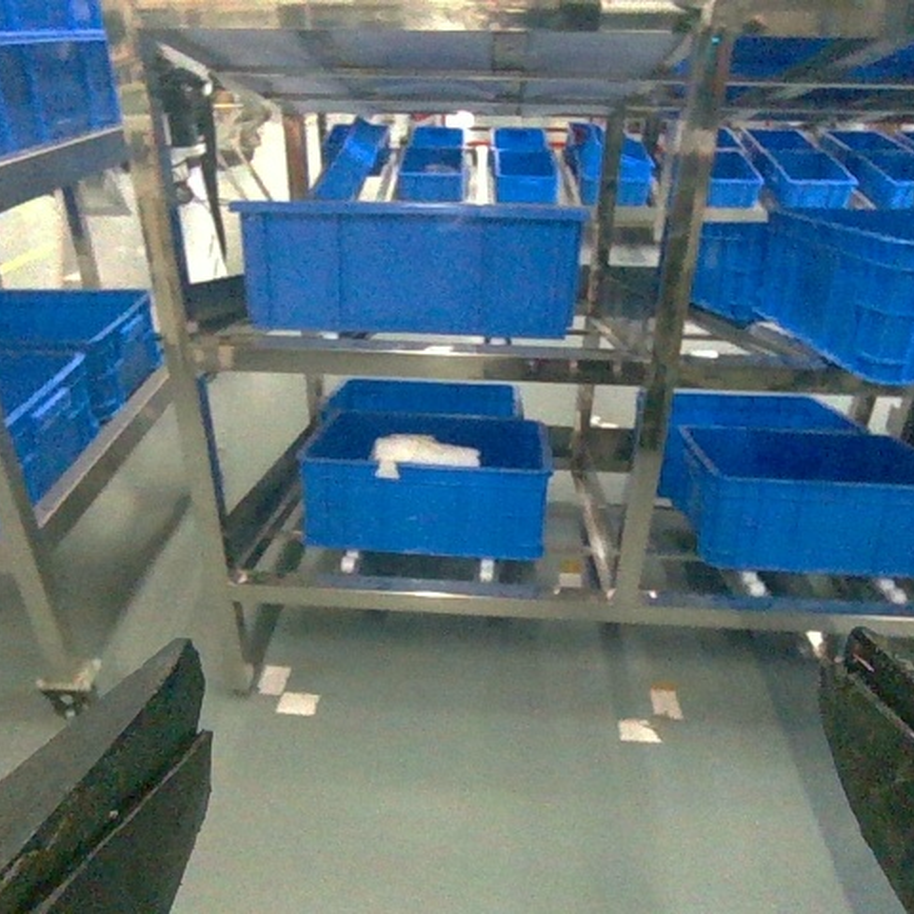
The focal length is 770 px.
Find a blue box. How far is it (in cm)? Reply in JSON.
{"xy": [427, 267], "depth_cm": 102.9}
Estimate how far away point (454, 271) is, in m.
1.029
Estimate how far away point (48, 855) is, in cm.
7.0
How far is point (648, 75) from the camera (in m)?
1.077
